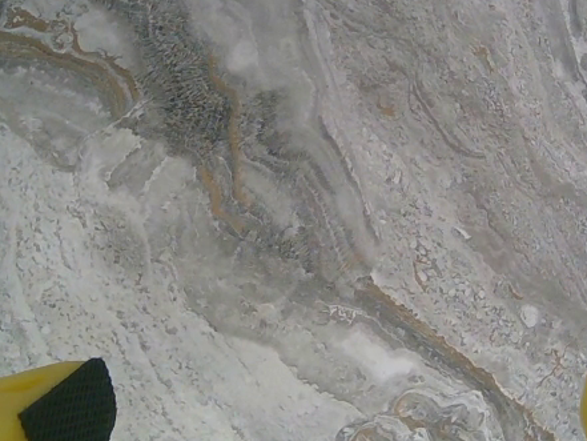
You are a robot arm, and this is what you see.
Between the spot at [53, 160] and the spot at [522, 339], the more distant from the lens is the spot at [522, 339].
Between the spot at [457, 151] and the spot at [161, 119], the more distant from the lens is the spot at [457, 151].
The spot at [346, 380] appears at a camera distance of 21.7 cm.
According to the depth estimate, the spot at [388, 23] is 23.2 cm from the camera.
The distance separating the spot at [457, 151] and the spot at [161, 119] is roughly 13.2 cm.
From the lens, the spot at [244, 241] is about 20.8 cm away.
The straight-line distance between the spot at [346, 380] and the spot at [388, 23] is 15.8 cm.
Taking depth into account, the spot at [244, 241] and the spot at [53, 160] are 7.4 cm apart.
